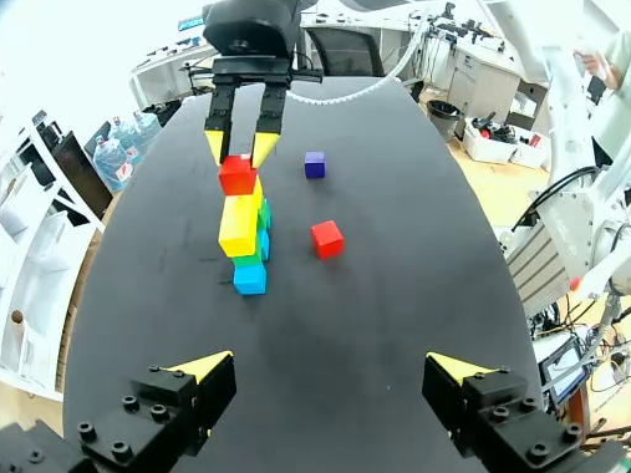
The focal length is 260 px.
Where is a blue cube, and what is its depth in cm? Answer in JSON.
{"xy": [248, 276], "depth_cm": 27.9}
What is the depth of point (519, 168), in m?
1.643
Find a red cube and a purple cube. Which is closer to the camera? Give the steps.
Red cube: pixel (329, 242), depth ≈ 30.3 cm
Purple cube: pixel (314, 158), depth ≈ 38.5 cm
Depths: 30.3 < 38.5
Closer: red cube
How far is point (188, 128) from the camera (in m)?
0.532
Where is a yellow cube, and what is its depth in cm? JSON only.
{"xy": [239, 212], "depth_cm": 25.0}
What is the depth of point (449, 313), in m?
0.284
